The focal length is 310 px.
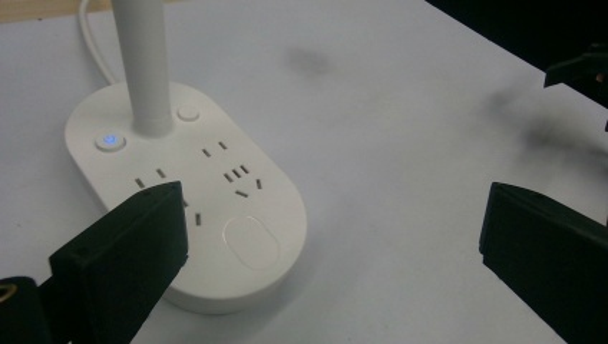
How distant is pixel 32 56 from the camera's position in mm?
254

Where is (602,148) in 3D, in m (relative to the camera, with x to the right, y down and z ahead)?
(0.407, -0.033, 0.421)

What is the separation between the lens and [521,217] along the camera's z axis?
0.075 m

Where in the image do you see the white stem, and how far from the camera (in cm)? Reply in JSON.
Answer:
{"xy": [146, 70], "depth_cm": 16.4}

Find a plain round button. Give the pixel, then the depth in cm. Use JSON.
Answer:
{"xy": [190, 112], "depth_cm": 21.8}

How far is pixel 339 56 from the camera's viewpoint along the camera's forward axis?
384 mm

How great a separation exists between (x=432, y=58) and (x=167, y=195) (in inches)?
18.25

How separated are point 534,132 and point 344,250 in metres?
0.337

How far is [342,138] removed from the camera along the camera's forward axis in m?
0.296

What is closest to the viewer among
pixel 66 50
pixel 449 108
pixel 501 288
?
pixel 501 288

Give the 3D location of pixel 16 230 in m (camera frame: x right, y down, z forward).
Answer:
(-0.163, 0.033, 0.176)

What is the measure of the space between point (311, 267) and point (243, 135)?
10.3 cm

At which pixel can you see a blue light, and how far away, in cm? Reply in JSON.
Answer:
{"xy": [109, 142], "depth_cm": 18.6}

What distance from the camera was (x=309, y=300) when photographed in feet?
0.643

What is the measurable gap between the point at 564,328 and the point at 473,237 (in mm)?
218

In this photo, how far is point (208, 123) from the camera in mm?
219

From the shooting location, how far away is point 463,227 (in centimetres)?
26.8

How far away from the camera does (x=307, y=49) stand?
374mm

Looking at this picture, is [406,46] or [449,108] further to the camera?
[406,46]

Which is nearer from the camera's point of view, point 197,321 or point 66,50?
point 197,321
